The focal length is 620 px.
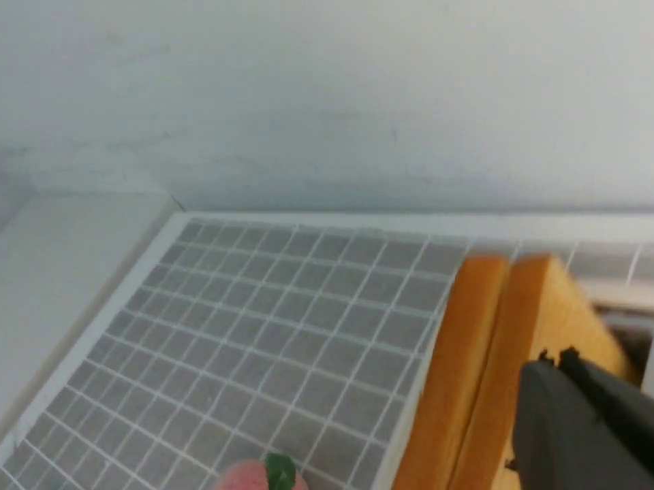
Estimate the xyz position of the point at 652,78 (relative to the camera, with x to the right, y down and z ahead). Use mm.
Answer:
(221, -113, 429)

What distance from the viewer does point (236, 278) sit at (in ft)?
2.54

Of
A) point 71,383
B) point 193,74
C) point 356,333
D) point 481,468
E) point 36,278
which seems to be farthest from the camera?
point 36,278

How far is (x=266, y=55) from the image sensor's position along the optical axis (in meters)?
0.61

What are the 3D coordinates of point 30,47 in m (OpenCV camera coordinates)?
(-0.412, -0.274, 0.860)

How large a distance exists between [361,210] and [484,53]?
31.4 centimetres

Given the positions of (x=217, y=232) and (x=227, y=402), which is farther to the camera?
(x=217, y=232)

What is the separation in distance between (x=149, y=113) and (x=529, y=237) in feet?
1.75

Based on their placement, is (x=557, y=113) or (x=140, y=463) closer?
(x=557, y=113)

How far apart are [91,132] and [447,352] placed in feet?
2.99

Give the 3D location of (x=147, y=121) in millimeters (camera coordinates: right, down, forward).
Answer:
(-249, -171, 857)

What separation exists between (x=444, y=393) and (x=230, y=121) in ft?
1.90

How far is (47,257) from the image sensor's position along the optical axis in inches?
47.60

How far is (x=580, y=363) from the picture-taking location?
106 mm

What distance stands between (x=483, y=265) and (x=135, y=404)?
1.865 ft

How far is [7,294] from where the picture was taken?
1.20m

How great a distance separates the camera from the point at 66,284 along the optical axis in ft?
3.51

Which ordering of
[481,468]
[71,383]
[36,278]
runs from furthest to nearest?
1. [36,278]
2. [71,383]
3. [481,468]

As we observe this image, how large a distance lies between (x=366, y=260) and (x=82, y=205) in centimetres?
86.1

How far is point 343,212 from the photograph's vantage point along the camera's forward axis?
2.589ft

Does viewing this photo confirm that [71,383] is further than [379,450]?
Yes

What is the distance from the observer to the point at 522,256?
1.796 feet

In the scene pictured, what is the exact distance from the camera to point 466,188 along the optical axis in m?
0.62
